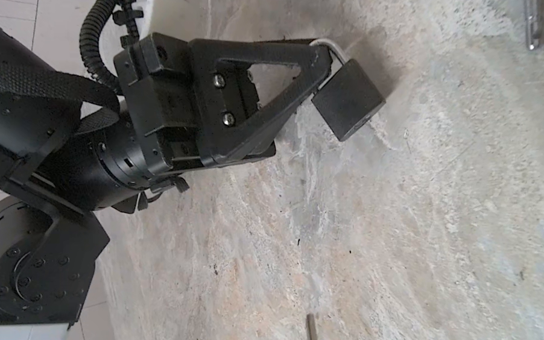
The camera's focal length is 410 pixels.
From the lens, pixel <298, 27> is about 28.3 centimetres away.
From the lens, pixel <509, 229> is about 17.3 centimetres away.
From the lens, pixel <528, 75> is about 16.3 centimetres away.
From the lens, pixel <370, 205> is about 24.2 centimetres away.
